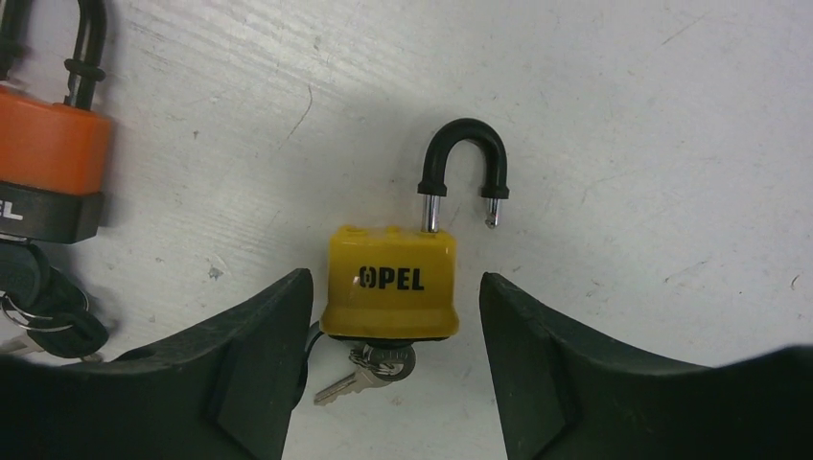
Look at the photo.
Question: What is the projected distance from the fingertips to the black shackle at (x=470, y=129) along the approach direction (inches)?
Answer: 1.7 inches.

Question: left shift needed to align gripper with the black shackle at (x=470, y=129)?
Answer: Nope.

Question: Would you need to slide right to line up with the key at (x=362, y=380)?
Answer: Nope.

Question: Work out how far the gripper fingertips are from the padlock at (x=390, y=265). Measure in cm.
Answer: 1.1 centimetres.

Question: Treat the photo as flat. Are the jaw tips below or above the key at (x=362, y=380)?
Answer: Above.

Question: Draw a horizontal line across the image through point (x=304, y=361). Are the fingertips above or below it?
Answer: Above.

